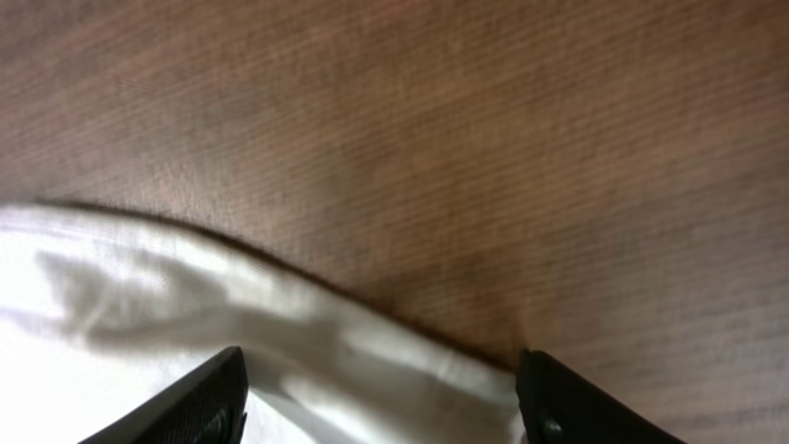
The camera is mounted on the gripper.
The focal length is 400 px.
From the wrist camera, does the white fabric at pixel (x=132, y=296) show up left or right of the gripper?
Left.
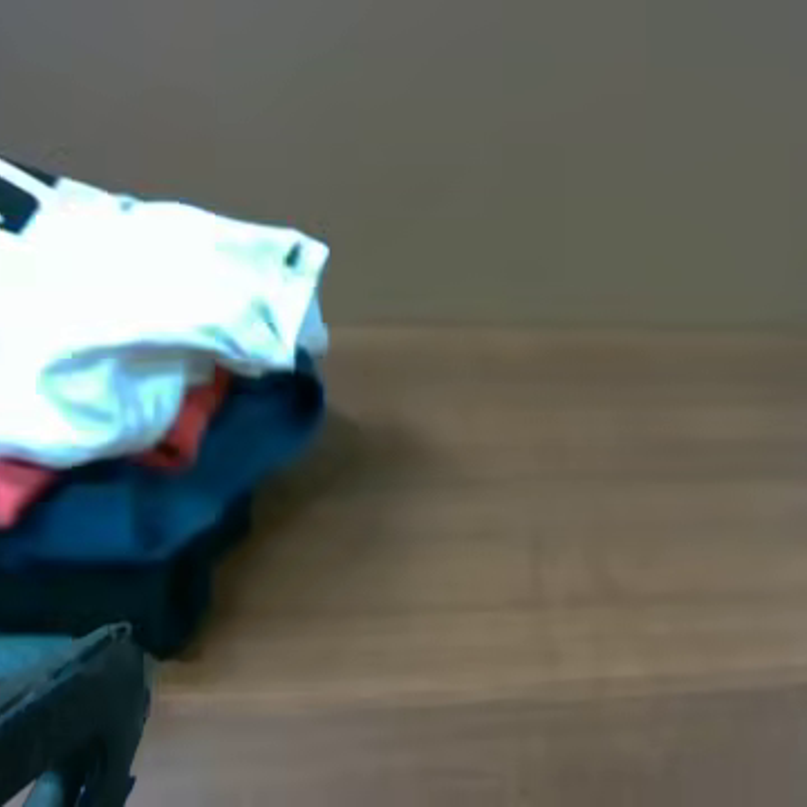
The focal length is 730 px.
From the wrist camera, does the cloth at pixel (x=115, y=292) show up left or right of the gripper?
Left.
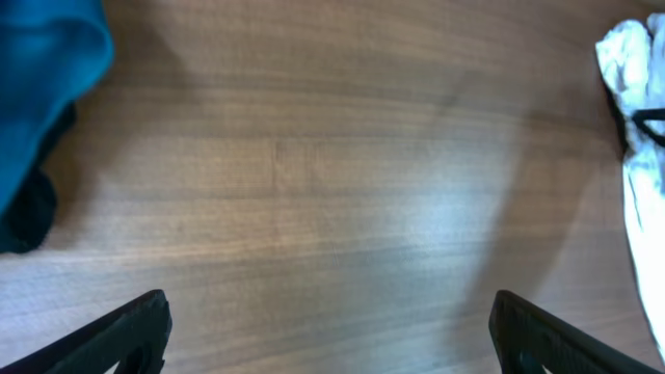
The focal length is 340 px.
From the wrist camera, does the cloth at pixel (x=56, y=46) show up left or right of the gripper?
Left.
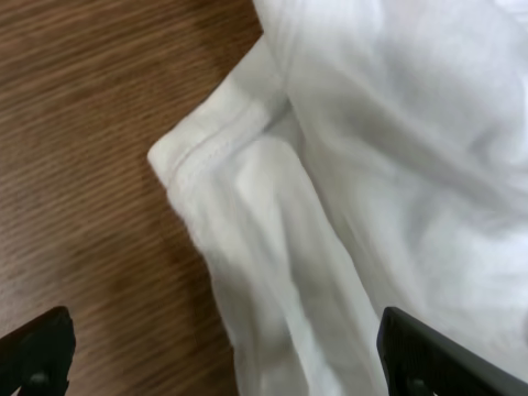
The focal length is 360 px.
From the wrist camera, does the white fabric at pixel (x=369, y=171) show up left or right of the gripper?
Right.
